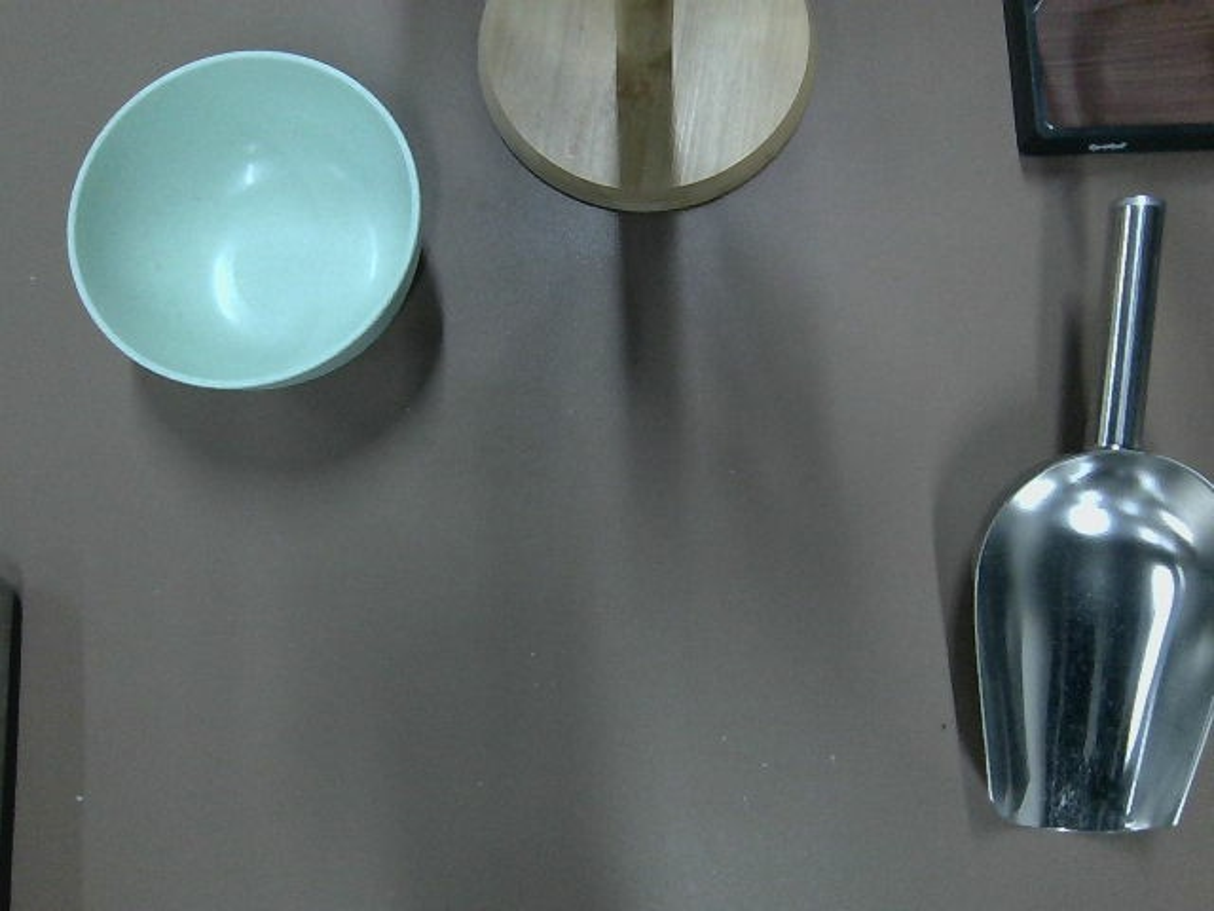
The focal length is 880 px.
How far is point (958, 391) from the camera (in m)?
0.365
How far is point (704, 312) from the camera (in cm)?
37.5
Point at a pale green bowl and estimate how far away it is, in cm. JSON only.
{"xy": [247, 209], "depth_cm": 37.8}
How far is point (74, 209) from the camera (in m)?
0.331
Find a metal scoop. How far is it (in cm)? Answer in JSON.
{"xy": [1093, 579], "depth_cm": 31.9}
